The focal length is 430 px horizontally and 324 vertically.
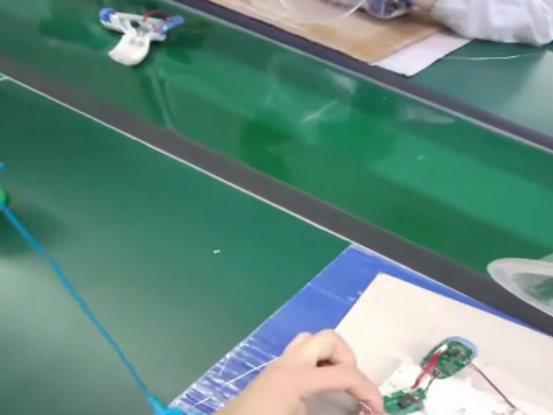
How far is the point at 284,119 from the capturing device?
35.11 inches

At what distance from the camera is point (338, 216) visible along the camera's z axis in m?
0.448

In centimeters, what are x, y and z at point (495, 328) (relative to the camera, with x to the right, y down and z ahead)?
(19.0, 13.4, 32.7)

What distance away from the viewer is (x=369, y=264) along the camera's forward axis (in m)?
0.383

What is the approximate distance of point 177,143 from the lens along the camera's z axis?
0.557 metres

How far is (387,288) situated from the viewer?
1.179 ft

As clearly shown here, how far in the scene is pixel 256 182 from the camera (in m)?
0.478

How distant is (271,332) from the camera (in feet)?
1.089

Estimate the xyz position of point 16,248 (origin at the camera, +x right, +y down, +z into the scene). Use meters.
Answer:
(-0.237, 0.056, 0.436)

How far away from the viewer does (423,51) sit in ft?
2.572

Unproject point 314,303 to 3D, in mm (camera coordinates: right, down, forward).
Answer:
(32, 108, 352)

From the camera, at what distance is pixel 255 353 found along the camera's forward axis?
12.34 inches
